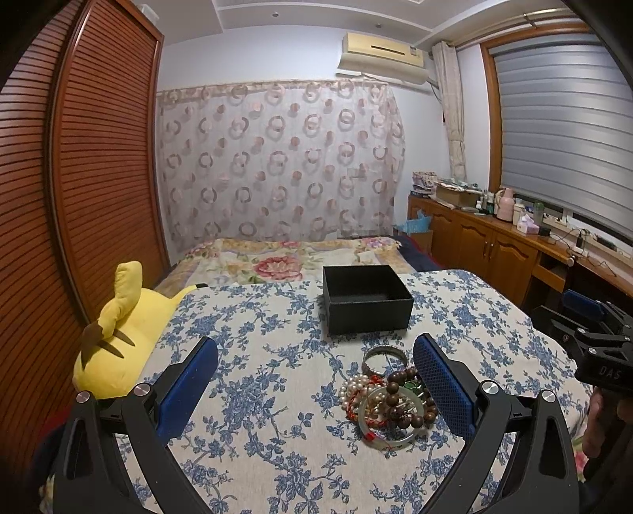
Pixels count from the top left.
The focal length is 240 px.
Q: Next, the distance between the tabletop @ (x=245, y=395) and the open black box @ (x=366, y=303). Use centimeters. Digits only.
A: 20.4
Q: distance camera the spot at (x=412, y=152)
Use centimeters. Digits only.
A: 212.5
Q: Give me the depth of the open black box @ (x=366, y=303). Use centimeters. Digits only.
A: 33.7
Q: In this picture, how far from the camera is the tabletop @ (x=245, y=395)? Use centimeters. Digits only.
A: 25.3
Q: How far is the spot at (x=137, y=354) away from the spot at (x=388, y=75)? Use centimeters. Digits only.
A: 271.1
